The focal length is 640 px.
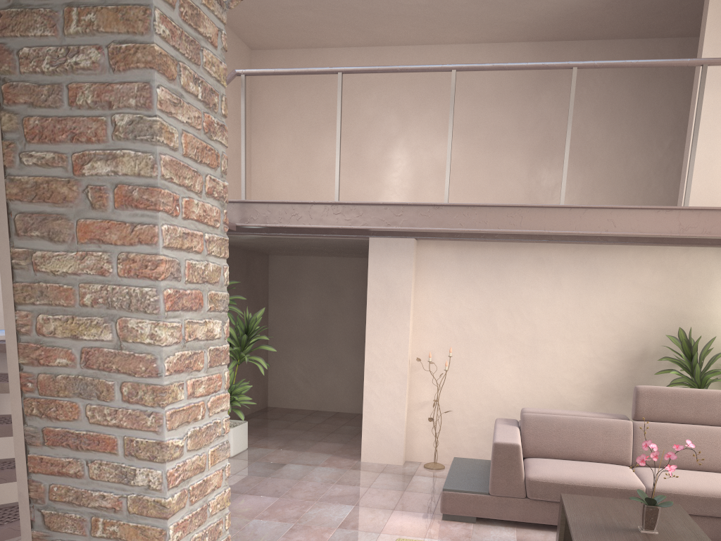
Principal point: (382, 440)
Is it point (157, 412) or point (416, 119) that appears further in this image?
point (416, 119)

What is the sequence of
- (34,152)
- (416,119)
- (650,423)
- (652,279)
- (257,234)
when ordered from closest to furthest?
(34,152)
(650,423)
(652,279)
(257,234)
(416,119)

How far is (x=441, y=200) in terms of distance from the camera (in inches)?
288

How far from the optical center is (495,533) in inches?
167

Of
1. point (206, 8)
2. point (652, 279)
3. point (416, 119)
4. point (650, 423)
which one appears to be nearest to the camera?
point (206, 8)

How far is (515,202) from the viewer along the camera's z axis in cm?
716

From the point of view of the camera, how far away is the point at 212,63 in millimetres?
1730

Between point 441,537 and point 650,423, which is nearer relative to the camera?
point 441,537

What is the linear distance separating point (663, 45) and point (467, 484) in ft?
17.6

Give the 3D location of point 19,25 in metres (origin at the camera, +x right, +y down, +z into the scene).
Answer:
(-0.86, -0.98, 1.51)

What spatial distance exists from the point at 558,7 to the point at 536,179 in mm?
1589

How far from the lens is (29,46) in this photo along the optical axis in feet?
4.98

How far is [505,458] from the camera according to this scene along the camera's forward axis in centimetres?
427

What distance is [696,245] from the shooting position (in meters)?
5.23

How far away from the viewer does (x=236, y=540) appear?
3.92 meters

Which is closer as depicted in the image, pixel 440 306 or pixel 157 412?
pixel 157 412

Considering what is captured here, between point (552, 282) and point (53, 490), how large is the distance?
473 centimetres

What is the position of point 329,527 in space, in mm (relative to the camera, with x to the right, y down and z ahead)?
(-345, 573, 4209)

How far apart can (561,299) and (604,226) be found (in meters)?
0.90

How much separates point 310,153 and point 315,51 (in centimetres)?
108

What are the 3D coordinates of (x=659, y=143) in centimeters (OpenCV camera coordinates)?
(294, -316, 677)

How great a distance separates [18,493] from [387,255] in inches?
171

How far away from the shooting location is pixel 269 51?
7.35 metres
